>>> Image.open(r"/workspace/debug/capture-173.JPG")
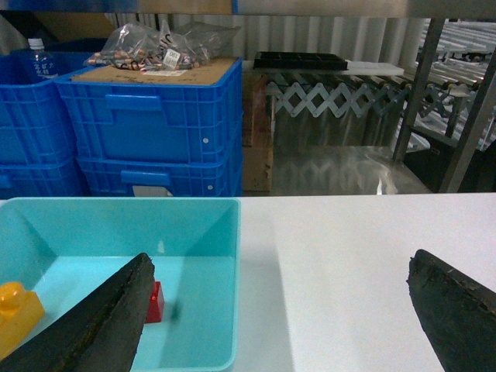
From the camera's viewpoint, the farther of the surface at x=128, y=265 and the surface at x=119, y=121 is the surface at x=119, y=121.
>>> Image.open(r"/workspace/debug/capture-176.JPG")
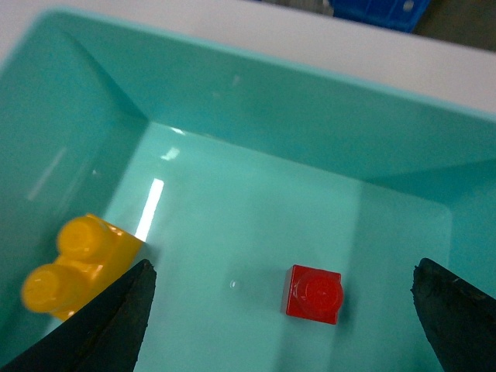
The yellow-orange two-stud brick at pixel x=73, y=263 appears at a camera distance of 18.9 centimetres.
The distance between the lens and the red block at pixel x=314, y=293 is 17.6 centimetres.
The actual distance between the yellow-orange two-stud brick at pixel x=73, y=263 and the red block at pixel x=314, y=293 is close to 14.6 centimetres.
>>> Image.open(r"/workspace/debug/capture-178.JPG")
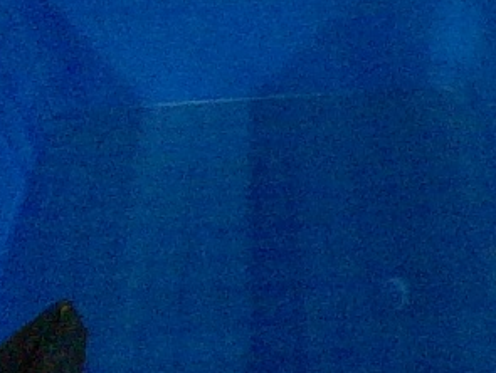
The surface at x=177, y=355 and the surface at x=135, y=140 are 16.7 centimetres apart.
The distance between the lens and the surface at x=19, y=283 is 40.0 centimetres.
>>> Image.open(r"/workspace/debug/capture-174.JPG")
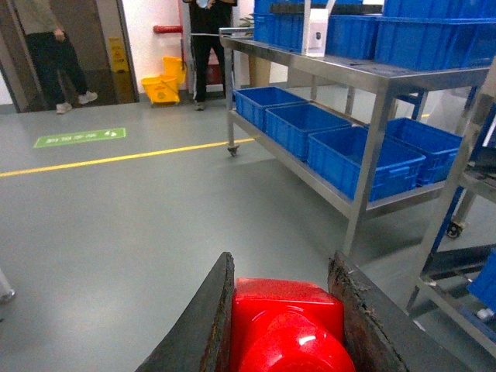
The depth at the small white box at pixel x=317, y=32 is 141.2 centimetres.
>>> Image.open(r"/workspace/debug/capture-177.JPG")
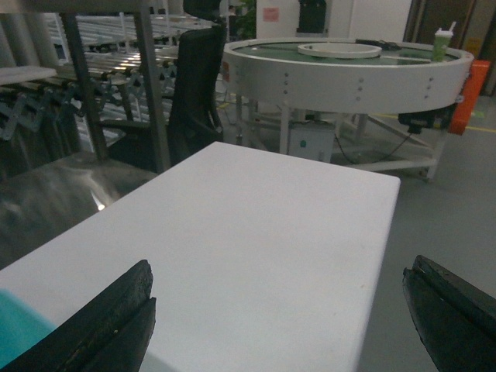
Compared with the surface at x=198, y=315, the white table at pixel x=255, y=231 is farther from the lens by 14.9 centimetres.
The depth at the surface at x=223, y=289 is 42.3 centimetres.
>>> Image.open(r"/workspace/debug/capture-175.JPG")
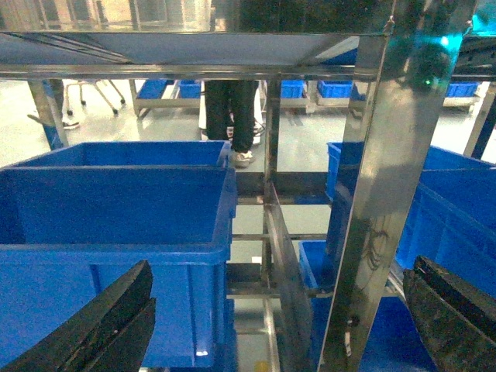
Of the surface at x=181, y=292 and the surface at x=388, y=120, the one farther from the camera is the surface at x=181, y=292.
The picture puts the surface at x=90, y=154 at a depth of 96.8 centimetres.
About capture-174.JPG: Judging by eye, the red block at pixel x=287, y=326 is 7.4 centimetres from the camera.
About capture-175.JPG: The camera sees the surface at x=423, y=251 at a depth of 50.7 centimetres.
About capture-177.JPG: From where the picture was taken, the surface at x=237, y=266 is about 46.4 centimetres away.
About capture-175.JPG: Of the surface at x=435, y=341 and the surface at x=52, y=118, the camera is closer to the surface at x=435, y=341.
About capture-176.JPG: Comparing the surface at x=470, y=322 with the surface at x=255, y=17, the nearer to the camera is the surface at x=470, y=322.
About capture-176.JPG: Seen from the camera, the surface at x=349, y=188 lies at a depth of 25.0 centimetres.
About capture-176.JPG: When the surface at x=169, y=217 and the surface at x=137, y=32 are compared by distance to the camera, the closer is the surface at x=137, y=32.
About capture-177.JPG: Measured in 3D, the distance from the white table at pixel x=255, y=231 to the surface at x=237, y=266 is 8.8 centimetres.
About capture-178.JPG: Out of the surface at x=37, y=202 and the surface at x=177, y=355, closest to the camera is the surface at x=177, y=355.
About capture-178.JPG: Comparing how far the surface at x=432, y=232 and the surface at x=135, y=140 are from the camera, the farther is the surface at x=135, y=140.
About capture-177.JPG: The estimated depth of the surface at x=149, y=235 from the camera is 52.5 centimetres.
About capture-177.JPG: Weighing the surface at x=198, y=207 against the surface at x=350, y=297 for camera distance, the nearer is the surface at x=350, y=297.
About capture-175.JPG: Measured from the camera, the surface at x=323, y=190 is 105.6 centimetres away.
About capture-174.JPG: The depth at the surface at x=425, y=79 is 101.0 centimetres.
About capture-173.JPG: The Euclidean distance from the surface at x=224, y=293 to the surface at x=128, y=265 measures 34.1 centimetres.
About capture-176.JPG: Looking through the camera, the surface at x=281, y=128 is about 22.1 centimetres away.
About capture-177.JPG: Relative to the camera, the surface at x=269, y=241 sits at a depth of 51.4 centimetres.
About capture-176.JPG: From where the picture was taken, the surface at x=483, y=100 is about 27.8 centimetres away.
